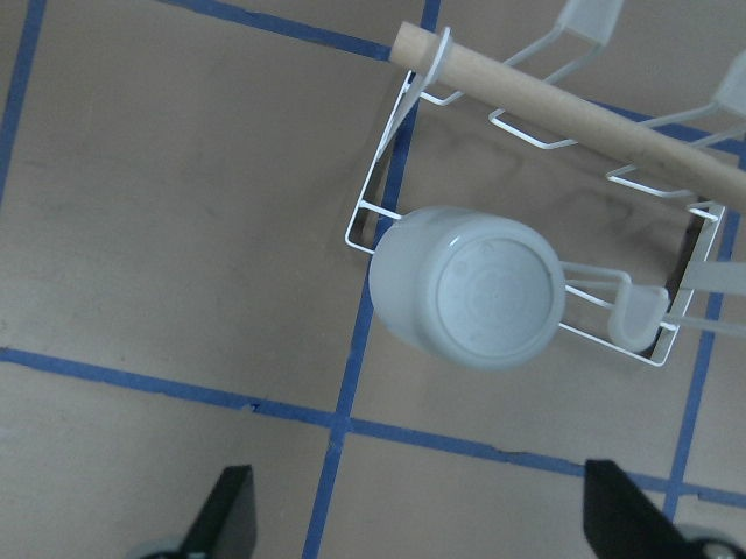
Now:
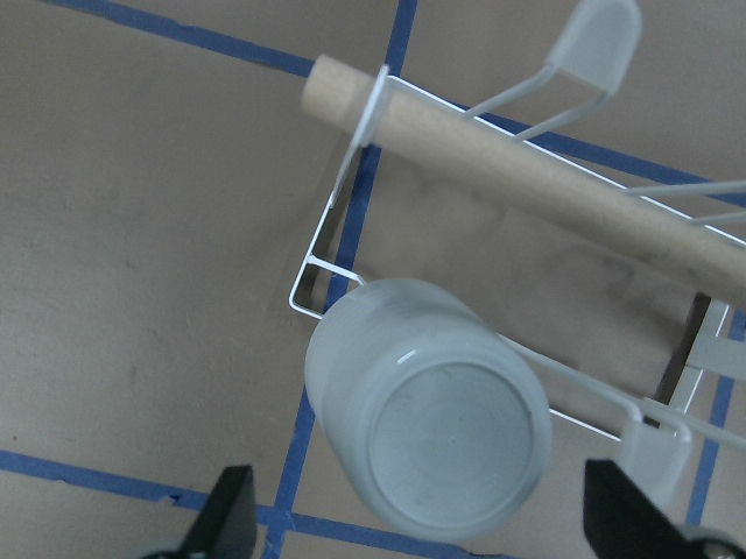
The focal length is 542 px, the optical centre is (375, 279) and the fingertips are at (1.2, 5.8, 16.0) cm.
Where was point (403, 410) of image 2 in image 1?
[460, 273]
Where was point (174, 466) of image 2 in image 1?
[253, 380]
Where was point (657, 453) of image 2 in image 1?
[643, 305]
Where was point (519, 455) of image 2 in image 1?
[543, 304]
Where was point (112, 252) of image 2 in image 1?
[197, 202]
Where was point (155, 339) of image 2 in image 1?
[234, 274]
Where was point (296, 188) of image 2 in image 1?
[347, 146]
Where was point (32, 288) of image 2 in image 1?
[133, 233]
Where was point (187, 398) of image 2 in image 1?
[262, 323]
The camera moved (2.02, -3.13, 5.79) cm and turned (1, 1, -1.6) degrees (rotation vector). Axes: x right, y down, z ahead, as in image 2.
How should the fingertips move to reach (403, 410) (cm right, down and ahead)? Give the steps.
In image 1: (460, 273)
Lens distortion: small
Without the rotation = (460, 273) rotated by (-1, -1, 1.6) degrees = (450, 285)
Disparity in y = 285 - 410 = -125 px
Pixels from centre = 285 - 279 = 6 px
Depth = (focal length × move down - pixels from centre × move ahead) / disparity = (542 × (-3.13) - 6 × 5.79) / (-125) = (-1696.46 - 34.74) / (-125) = -1731.2 / (-125) = 13.8 cm
Right of the camera = (x - centre x) × depth / focal length = (403 - 375) × 13.8 / 542 = 0.7 cm
Down from the camera = (y - centre y) × depth / focal length = (410 - 279) × 13.8 / 542 = 3.3 cm
Offset = (right, down, depth) - fingertips = (0.7, 3.3, 13.8) - (1.2, 5.8, 16.0) = (-0.5, -2.5, -2.2) cm
If I closed now, would that point be between the fingertips? no
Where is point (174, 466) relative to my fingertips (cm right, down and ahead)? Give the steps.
In image 1: (253, 380)
Lens distortion: small
Without the rotation = (253, 380) rotated by (-1, -1, 1.6) degrees = (240, 387)
Disparity in y = 387 - 466 = -79 px
Pixels from centre = 387 - 279 = 108 px
Depth = (focal length × move down - pixels from centre × move ahead) / disparity = (542 × (-3.13) - 108 × 5.79) / (-79) = (-1696.46 - 625.32) / (-79) = -2321.78 / (-79) = 29.4 cm
Right of the camera = (x - centre x) × depth / focal length = (174 - 375) × 29.4 / 542 = -10.9 cm
Down from the camera = (y - centre y) × depth / focal length = (466 - 279) × 29.4 / 542 = 10.1 cm
Offset = (right, down, depth) - fingertips = (-10.9, 10.1, 29.4) - (1.2, 5.8, 16.0) = (-12.1, 4.3, 13.4) cm
If I closed now, would that point be between the fingertips? no
